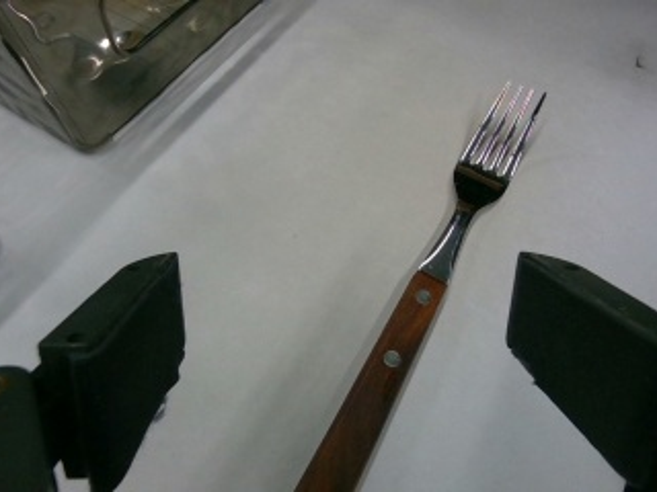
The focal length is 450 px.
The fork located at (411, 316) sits 6 inches from the camera.
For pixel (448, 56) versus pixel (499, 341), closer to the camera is pixel (499, 341).
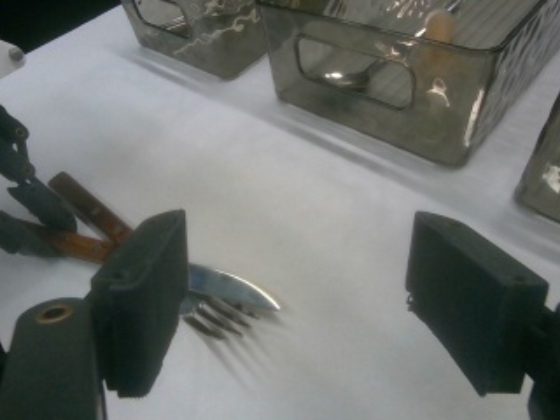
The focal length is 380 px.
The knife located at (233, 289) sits 8 inches from the camera.
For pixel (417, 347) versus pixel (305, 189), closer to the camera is pixel (417, 347).
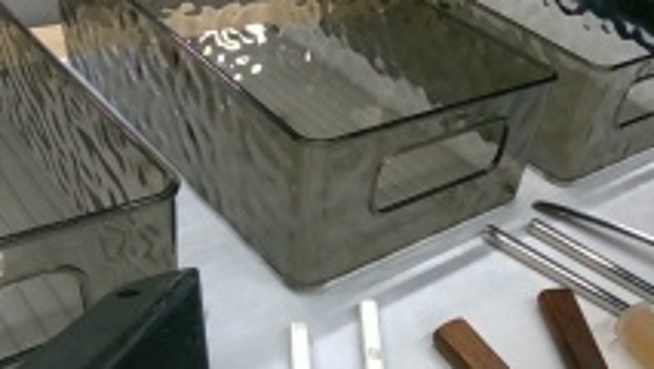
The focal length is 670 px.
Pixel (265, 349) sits 10 inches from the camera.
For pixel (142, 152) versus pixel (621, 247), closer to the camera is pixel (142, 152).
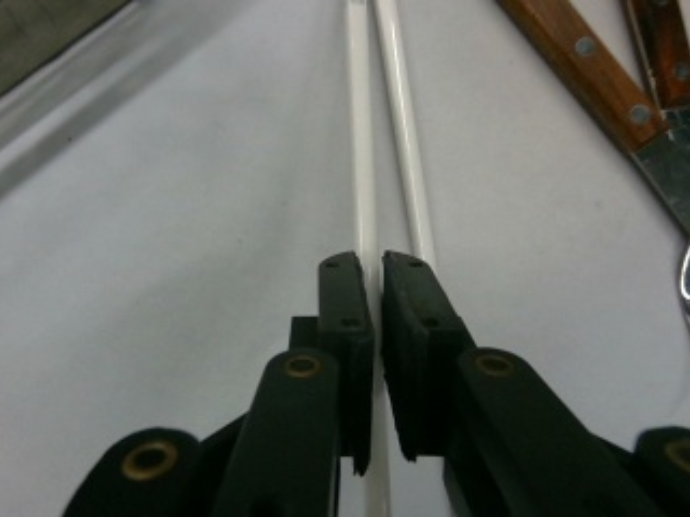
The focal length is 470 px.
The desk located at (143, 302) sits 6 inches from the camera.
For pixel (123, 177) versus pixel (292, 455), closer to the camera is pixel (292, 455).
